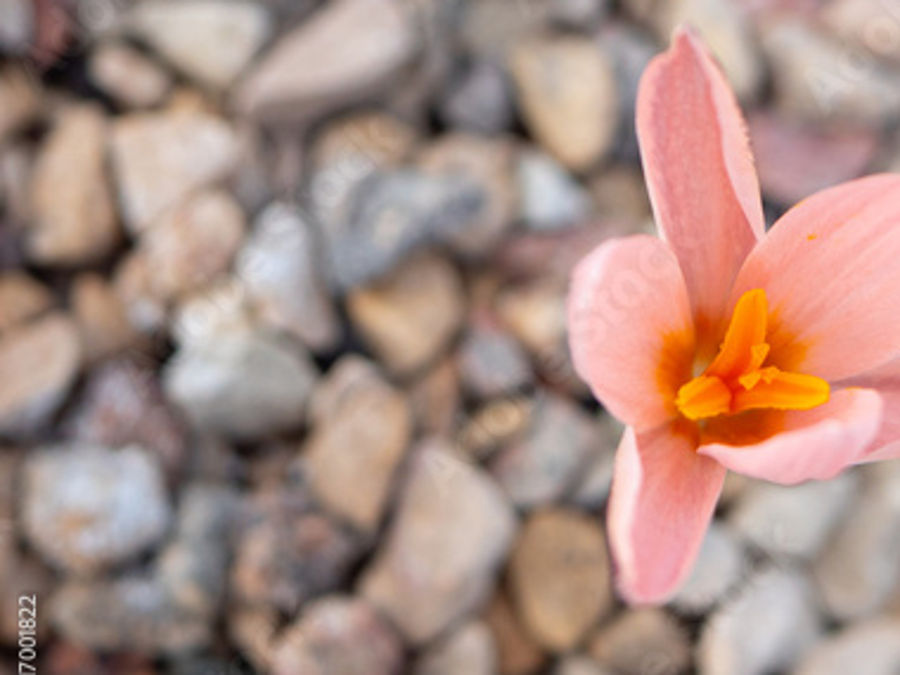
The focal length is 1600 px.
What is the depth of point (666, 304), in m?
0.145
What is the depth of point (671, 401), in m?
0.147
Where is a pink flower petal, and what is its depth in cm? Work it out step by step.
Pixel: (699, 171)
Edges: (676, 34), (723, 318)
Size in pixels = sqrt((723 - 676)^2 + (318 - 34)^2) = 288 px
True size ≈ 2.6 cm
Distance from the camera = focal length * true size / size in pixels = 1600 * 2.6 / 288 = 14.4 cm
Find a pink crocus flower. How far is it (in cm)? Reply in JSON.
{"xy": [778, 335], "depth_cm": 15.0}
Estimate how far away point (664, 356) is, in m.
0.149
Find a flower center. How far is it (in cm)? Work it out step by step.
Pixel: (747, 373)
Edges: (676, 399), (818, 377)
Size in pixels = sqrt((818 - 676)^2 + (399 - 377)^2) = 144 px
True size ≈ 1.3 cm
Distance from the camera = focal length * true size / size in pixels = 1600 * 1.3 / 144 = 14.4 cm
